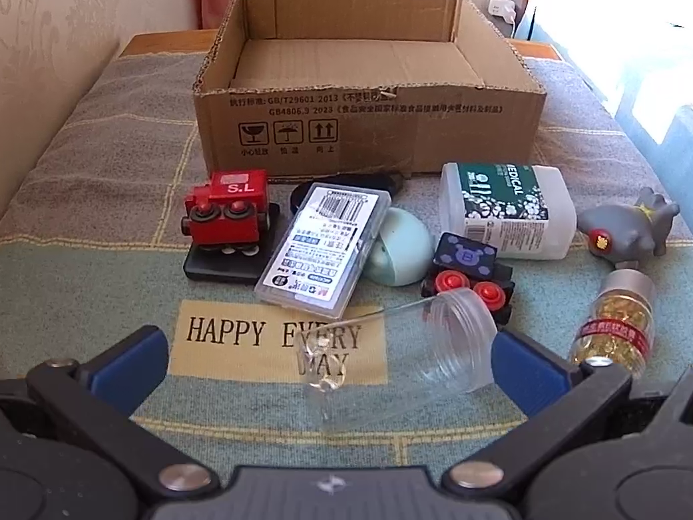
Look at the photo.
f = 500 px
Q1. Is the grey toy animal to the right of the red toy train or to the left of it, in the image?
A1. right

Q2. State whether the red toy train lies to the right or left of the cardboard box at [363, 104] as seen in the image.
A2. left

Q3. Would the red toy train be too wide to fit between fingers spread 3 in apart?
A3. no

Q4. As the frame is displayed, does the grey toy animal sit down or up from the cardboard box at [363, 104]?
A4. down

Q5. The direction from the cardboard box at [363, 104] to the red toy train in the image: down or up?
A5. down

